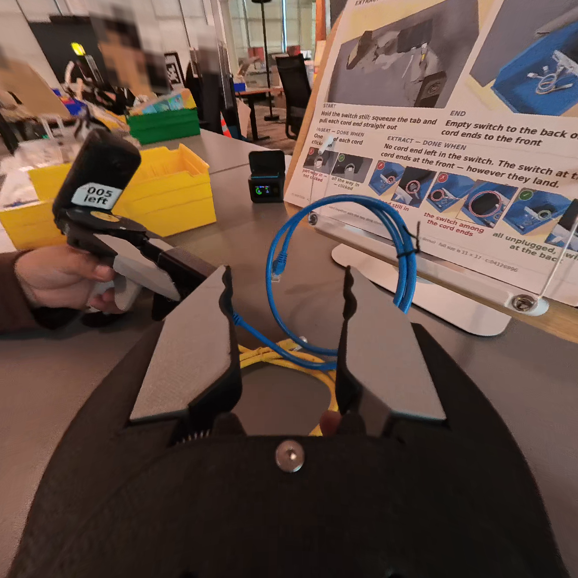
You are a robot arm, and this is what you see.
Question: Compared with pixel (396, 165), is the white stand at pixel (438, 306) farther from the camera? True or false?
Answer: True

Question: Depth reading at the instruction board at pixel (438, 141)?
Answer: About 0.206 meters

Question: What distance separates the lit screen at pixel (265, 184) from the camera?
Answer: About 0.501 meters

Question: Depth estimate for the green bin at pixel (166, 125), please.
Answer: About 1.036 meters

